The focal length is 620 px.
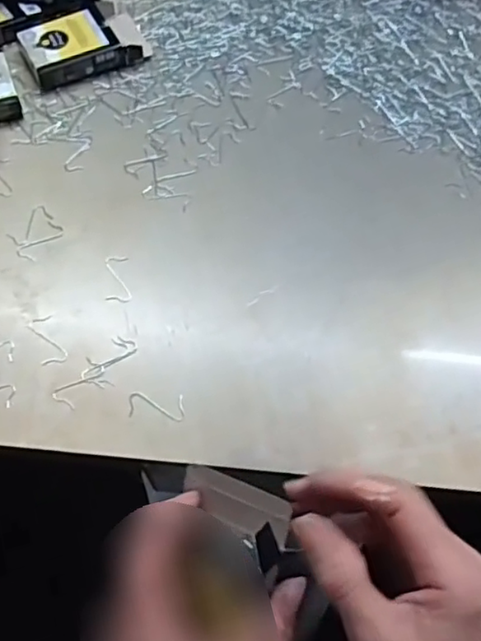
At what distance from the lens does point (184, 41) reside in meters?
0.517

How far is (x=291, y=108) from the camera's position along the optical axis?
1.638 ft

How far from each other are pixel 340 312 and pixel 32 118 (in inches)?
10.89

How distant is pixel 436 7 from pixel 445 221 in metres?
0.232

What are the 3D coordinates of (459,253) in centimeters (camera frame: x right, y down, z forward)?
(15.6, -4.9, 46.1)

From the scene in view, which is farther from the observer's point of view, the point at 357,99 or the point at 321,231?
the point at 357,99

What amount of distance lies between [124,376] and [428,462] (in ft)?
0.634

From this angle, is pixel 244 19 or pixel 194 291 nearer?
pixel 194 291

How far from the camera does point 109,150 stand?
18.05 inches

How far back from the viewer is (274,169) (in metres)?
0.471

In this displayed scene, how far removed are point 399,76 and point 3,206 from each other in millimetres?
343

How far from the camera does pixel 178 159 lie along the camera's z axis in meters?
0.465

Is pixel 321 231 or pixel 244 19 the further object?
pixel 244 19

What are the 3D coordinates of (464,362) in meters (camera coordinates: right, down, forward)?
(0.144, 0.027, 0.418)

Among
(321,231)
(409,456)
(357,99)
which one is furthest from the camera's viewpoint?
(357,99)

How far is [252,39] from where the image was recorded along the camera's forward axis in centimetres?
52.5

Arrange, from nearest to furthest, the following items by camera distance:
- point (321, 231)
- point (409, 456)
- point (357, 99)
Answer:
point (409, 456) → point (321, 231) → point (357, 99)

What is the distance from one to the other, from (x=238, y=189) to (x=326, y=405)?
17.2cm

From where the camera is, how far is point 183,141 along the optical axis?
473 millimetres

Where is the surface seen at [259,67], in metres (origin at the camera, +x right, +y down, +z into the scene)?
(0.015, -0.212, 0.514)

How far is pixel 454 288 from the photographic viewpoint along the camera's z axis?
1.476 feet

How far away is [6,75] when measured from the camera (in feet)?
1.487

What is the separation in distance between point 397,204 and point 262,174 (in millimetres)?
103
